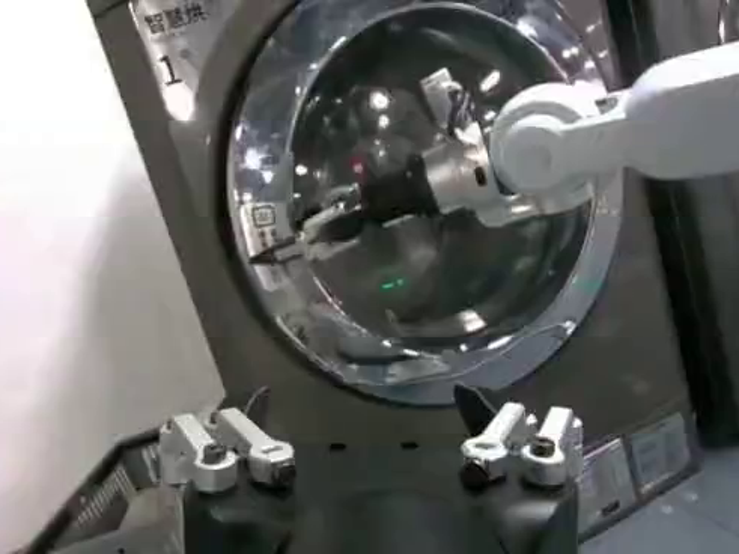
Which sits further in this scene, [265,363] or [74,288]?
[74,288]

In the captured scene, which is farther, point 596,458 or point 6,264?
point 6,264

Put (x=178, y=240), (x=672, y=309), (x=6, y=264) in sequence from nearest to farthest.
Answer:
(x=178, y=240) → (x=672, y=309) → (x=6, y=264)

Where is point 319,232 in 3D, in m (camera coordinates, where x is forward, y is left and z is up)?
(0.484, 0.049, 0.043)

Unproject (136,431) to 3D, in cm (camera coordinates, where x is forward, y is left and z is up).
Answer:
(124.1, 60.2, -39.8)

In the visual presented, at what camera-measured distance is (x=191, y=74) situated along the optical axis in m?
0.561

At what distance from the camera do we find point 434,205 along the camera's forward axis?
46.8 centimetres

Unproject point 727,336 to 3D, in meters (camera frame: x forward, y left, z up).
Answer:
(0.824, -0.577, -0.096)

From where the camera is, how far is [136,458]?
1.090m

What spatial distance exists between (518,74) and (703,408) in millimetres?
654

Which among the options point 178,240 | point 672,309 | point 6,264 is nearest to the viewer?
point 178,240

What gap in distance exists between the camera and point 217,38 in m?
0.565

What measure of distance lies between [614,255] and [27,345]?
1.274 meters

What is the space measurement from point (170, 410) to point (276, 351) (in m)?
0.827

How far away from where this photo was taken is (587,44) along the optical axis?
696mm

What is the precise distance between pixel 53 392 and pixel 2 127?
2.145ft

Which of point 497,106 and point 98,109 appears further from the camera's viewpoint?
point 98,109

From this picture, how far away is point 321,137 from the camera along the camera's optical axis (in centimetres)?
61.1

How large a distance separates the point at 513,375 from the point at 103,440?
3.491 ft

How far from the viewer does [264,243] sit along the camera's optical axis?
1.862 feet

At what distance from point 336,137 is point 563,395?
0.482 metres

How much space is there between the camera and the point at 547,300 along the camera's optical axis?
69.4cm

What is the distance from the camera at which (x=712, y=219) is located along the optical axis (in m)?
0.793
